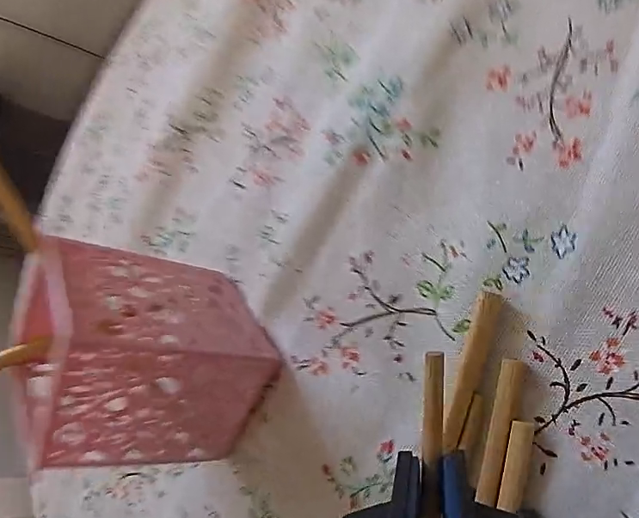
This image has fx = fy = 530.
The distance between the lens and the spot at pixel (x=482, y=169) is 18.2 cm.
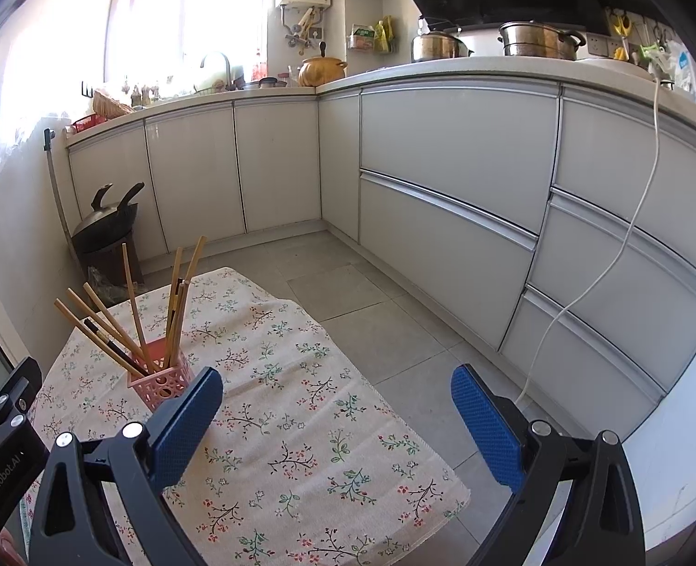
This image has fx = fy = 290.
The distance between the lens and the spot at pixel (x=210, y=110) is 94.3 cm.
